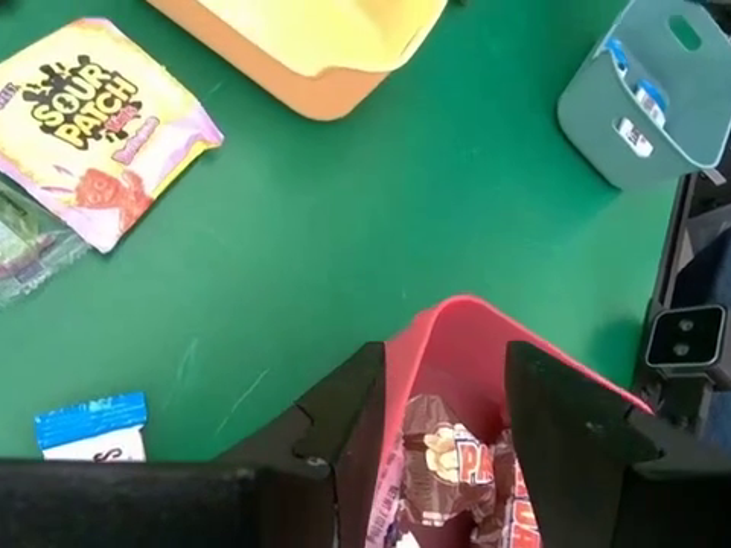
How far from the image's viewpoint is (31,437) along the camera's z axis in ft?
0.565

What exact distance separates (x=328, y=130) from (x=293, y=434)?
8.54 inches

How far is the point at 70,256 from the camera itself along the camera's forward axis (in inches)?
7.46

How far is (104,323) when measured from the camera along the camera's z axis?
0.191 m

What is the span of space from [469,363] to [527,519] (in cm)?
6.9

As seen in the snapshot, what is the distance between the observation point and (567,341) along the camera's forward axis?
29.1cm

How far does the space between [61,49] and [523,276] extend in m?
0.252

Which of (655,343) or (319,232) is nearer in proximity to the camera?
(319,232)

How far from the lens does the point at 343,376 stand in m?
0.085

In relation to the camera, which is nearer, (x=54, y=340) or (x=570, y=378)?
(x=570, y=378)

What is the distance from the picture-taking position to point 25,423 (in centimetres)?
17.3

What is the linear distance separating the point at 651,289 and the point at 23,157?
0.366m

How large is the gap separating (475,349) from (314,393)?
149 mm

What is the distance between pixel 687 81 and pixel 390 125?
279 millimetres

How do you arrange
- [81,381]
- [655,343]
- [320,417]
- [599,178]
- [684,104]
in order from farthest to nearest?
[684,104], [599,178], [655,343], [81,381], [320,417]

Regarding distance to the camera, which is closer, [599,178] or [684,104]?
[599,178]

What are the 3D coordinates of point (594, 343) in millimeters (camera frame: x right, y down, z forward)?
(143, 43, 301)

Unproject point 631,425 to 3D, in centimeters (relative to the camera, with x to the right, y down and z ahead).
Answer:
(3.6, 2.0, 6.4)

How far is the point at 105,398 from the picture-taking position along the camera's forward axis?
18.5cm

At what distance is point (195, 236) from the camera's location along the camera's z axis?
215mm

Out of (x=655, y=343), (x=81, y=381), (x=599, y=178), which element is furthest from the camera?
(x=599, y=178)

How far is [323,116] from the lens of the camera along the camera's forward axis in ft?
0.810

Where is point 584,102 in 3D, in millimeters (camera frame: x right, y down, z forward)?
(141, -110, 313)
